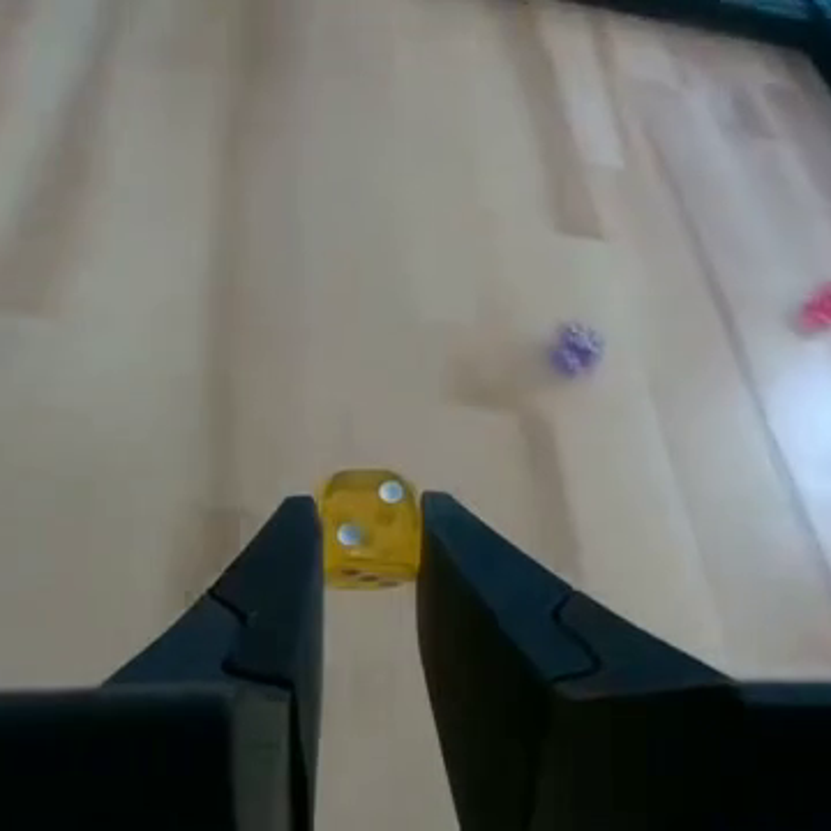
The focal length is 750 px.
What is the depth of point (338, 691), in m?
0.206
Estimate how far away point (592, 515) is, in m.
0.253
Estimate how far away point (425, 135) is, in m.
0.350
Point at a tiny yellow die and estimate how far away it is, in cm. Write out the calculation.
Position in the image: (368, 497)
Endpoints: (370, 469), (370, 587)
Apparent size = 587 - 469 = 118 px
Actual size ≈ 1.6 cm
Depth = focal length × actual size / apparent size = 750 × 1.6 / 118 = 10.2 cm
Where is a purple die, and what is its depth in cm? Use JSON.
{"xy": [578, 345], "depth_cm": 28.4}
